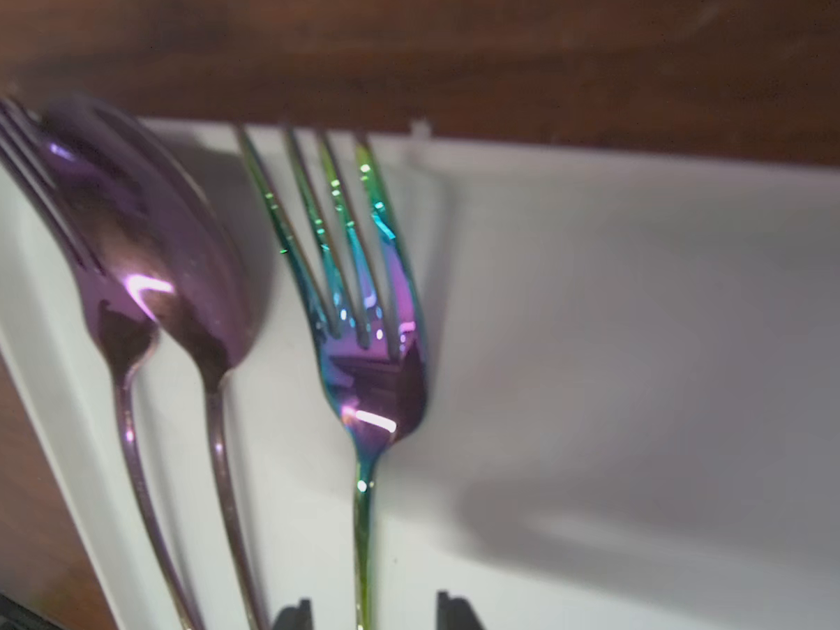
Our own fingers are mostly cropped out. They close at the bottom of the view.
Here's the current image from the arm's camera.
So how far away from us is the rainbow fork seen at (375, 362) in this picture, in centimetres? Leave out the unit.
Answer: 8.5
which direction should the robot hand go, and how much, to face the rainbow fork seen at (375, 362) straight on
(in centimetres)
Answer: right: 0.4 and up: 5.0
